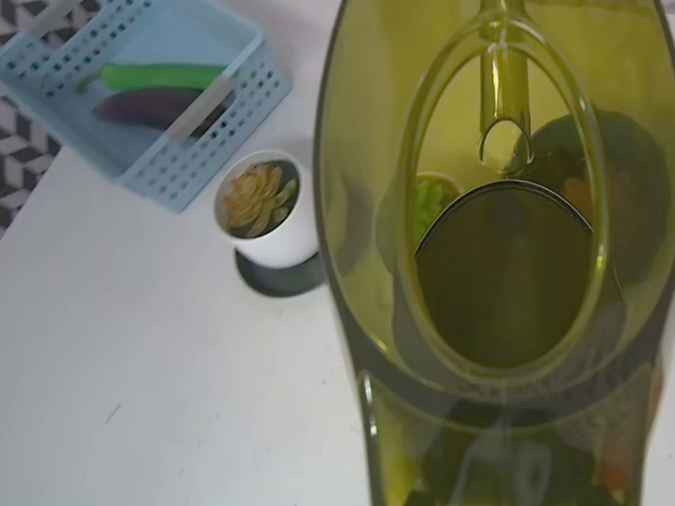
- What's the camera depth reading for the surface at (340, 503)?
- 422 millimetres
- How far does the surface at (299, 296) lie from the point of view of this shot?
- 505 millimetres
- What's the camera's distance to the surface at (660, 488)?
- 328 millimetres
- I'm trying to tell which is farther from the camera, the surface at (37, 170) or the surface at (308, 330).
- the surface at (37, 170)
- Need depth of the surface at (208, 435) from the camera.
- 490 millimetres
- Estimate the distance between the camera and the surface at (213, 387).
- 505 millimetres
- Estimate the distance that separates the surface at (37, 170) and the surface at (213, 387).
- 427 millimetres
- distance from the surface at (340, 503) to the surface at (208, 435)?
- 137 millimetres
